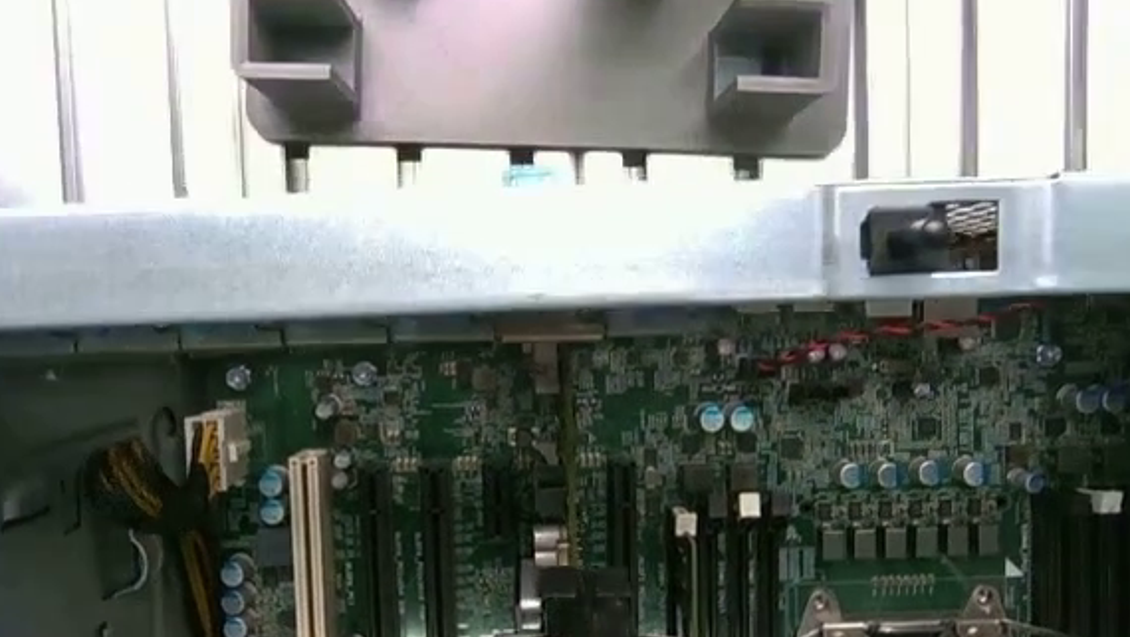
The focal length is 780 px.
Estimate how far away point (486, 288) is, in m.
0.110
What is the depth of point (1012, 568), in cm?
26.7
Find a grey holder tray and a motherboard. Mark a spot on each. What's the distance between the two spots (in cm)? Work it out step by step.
Grey holder tray: pixel (488, 6), depth ≈ 27.0 cm
Motherboard: pixel (827, 481), depth ≈ 26.5 cm
Difference in the image plane ≈ 20.0 cm
Depth difference = 27.0 − 26.5 = 0.5 cm
Straight-line distance = √(difference in the image plane² + depth difference²) = √(20.0² + 0.5²) = 20.0 cm
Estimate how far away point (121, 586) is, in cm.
21.8
